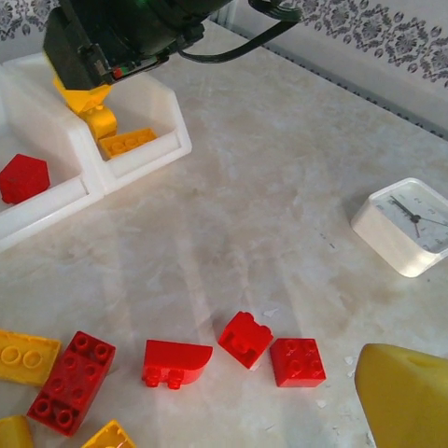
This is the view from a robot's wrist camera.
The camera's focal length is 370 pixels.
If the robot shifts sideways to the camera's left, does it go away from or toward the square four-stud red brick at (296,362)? away from
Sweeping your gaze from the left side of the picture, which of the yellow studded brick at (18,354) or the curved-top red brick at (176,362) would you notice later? the curved-top red brick
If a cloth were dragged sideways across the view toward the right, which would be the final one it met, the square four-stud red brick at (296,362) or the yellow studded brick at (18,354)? the square four-stud red brick
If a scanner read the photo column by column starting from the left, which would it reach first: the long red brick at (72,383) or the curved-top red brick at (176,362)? the long red brick
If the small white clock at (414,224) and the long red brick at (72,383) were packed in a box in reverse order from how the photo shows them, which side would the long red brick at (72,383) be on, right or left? right
